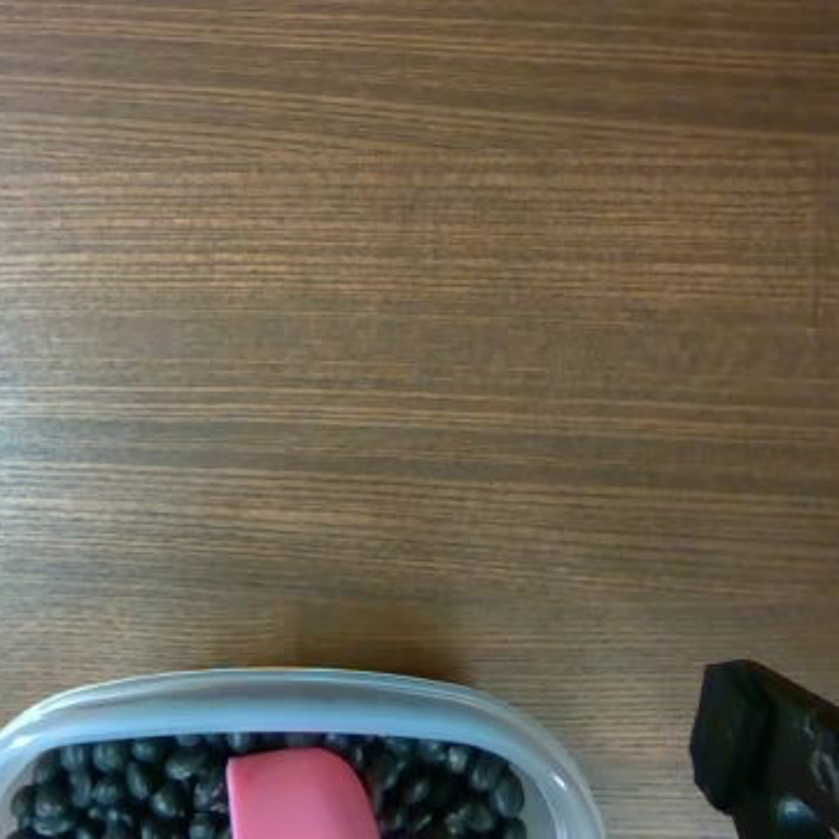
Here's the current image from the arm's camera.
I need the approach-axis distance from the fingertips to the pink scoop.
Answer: 59 millimeters
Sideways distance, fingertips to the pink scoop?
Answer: 13 millimeters left
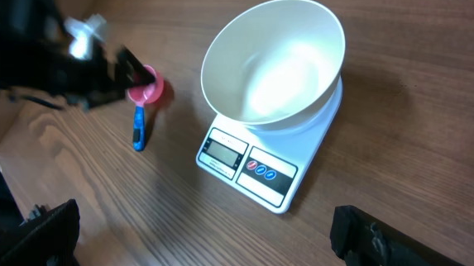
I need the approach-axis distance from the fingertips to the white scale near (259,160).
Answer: 222 millimeters
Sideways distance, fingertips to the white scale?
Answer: 62 millimeters right
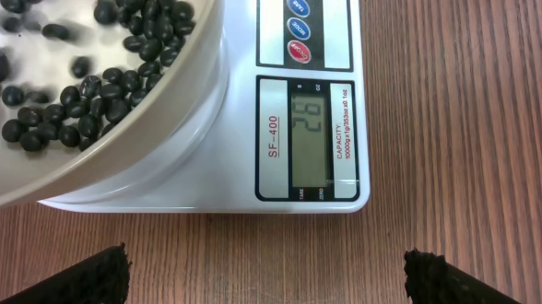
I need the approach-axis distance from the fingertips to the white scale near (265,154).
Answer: 71 millimeters
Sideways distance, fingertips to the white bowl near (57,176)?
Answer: 51 millimeters left
